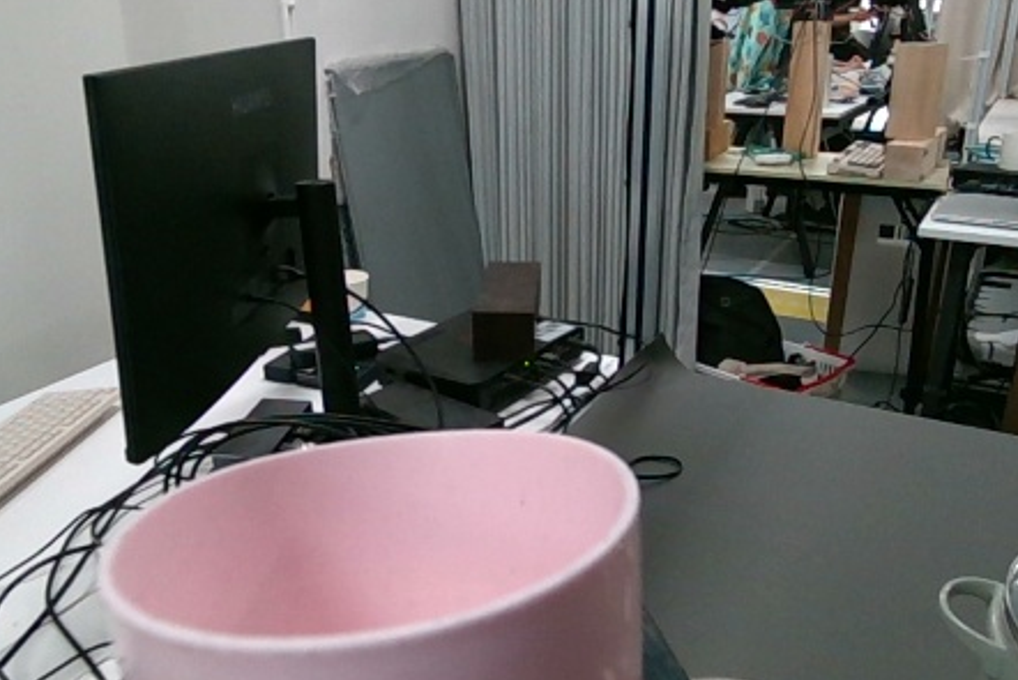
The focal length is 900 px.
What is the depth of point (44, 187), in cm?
236.2
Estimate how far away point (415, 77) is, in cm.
243.3
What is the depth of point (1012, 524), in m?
0.877
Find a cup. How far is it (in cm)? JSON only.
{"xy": [390, 637], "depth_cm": 8.9}
